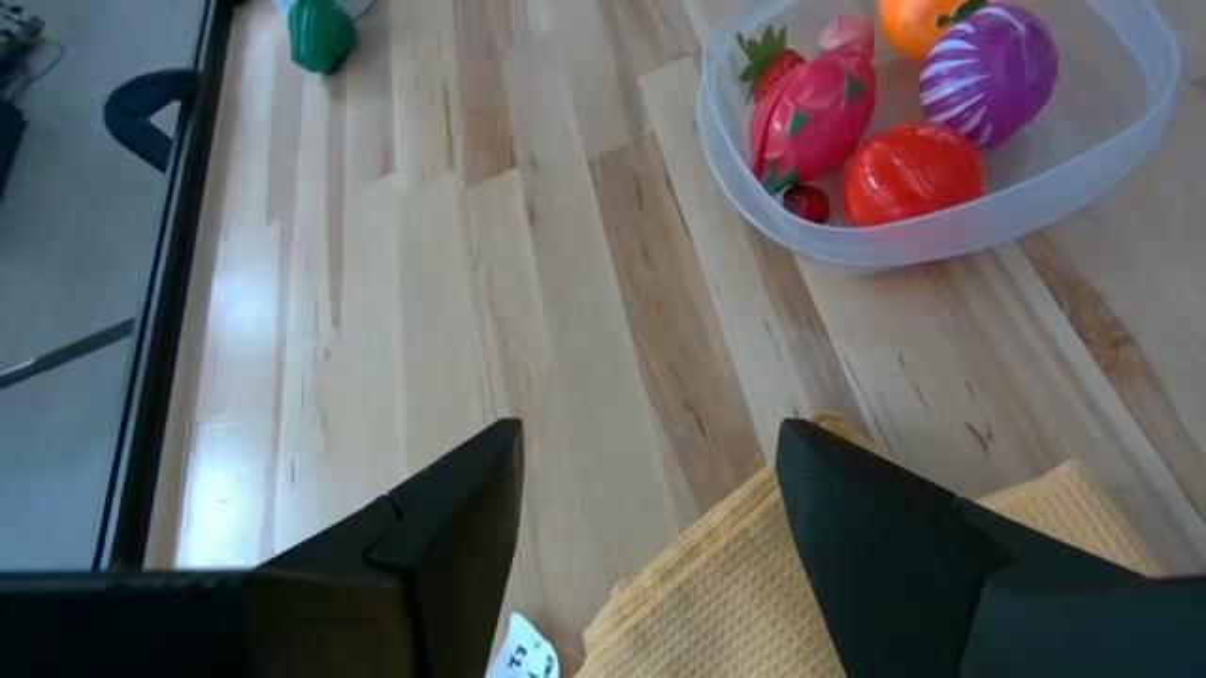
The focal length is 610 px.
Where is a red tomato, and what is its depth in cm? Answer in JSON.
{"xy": [914, 172], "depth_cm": 25.1}
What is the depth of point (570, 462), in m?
0.298
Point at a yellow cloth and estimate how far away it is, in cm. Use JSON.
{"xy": [713, 614], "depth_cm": 21.4}
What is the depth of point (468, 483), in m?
0.077
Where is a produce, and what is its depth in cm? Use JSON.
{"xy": [811, 119], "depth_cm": 27.6}
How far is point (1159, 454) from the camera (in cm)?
22.1
